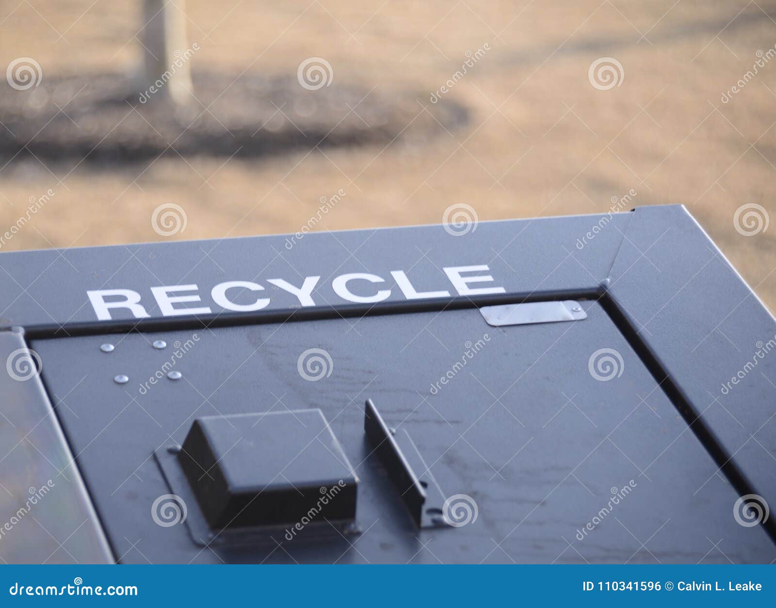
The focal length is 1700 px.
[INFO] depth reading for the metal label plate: 49.3 inches.
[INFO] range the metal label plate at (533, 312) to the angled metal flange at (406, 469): 9.4 inches.
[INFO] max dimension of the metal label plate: 2.9 inches.
